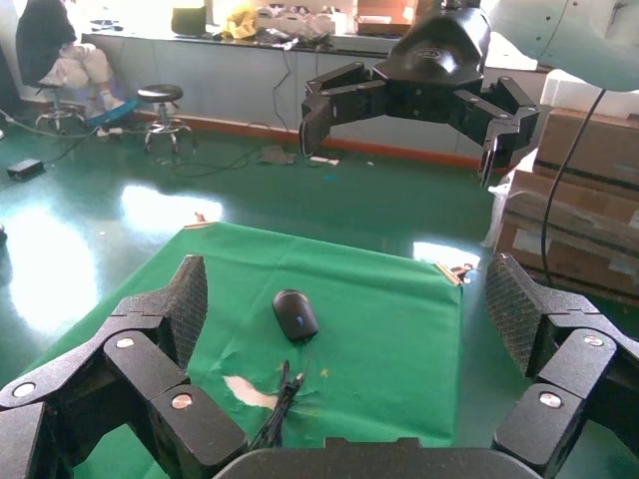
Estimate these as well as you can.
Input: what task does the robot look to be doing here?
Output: Probably picking up a computer mouse
Input: Give me the depth of the mouse at <295, 312>. Use a full sentence.
Output: The picture puts the mouse at <295, 312> at a depth of 0.72 metres.
Input: What distance is the spot at <614, 113> from the camera at? Use a full sentence.
Output: In this image, the depth of the spot at <614, 113> is roughly 1.79 metres.
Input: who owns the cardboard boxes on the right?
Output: Can't tell who owns them from the photo.
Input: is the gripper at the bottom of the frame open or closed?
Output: It's open, with its two fingers spread wide apart.
Input: What is the true 3D distance from the spot at <42, 300> to the mouse at <295, 312>? Use a full sentence.
Output: The estimated distance from the mouse at <295, 312> to the spot at <42, 300> is 1.81 metres.
Input: which is nearer, the spot at <8, 153> or the spot at <365, 435>
Use a full sentence.
Output: Looking at the spot at <8, 153> and the spot at <365, 435>, what sits nearer the lens is the spot at <365, 435>.
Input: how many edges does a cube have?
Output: 12 edges
